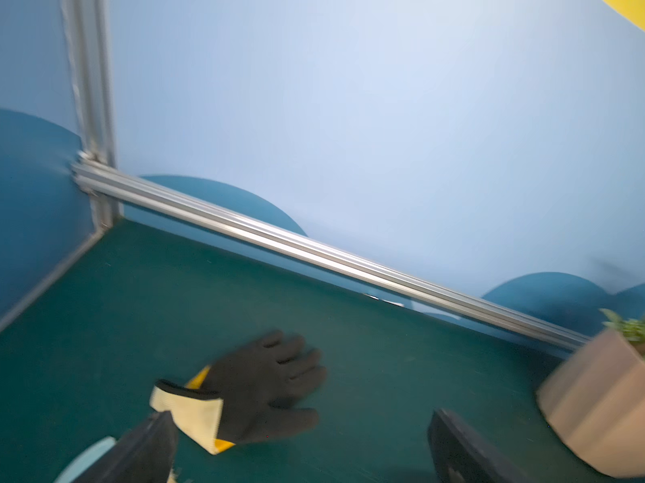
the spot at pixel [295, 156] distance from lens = 17.7 inches
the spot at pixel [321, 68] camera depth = 15.0 inches
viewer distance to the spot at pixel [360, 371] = 16.0 inches
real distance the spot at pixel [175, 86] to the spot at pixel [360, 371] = 19.1 inches
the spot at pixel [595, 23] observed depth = 14.0 inches
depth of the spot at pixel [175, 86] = 15.7 inches
